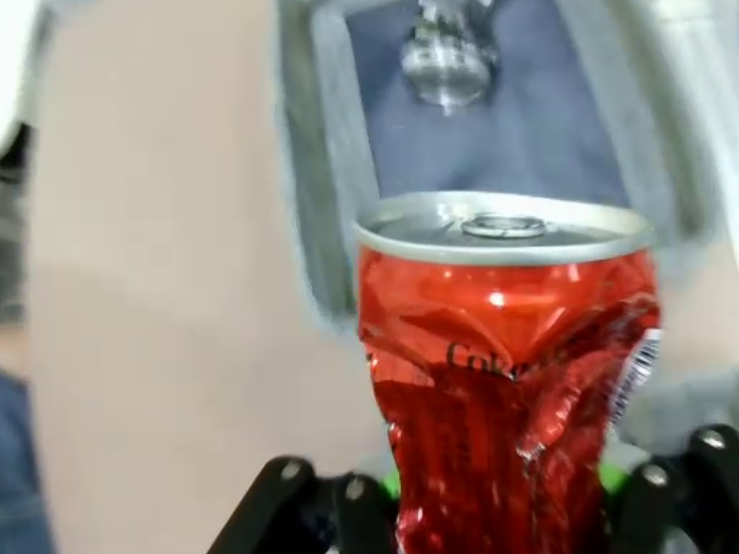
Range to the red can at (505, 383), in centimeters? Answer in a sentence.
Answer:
Along the camera's viewing axis, the red can at (505, 383) is 8 cm out.
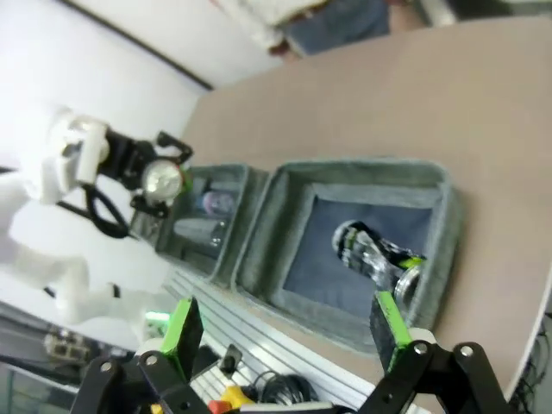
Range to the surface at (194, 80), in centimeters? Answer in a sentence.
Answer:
Along the camera's viewing axis, the surface at (194, 80) is 179 cm out.
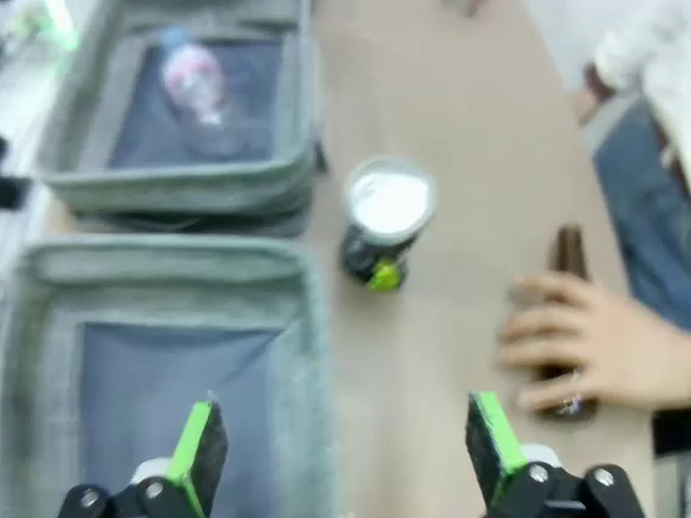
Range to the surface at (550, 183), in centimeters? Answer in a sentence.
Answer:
Along the camera's viewing axis, the surface at (550, 183) is 46 cm out.
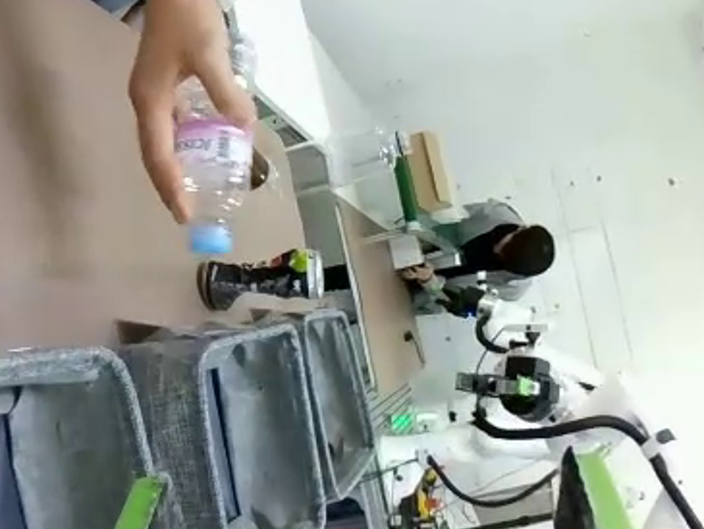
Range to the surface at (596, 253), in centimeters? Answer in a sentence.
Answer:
Along the camera's viewing axis, the surface at (596, 253) is 344 cm out.
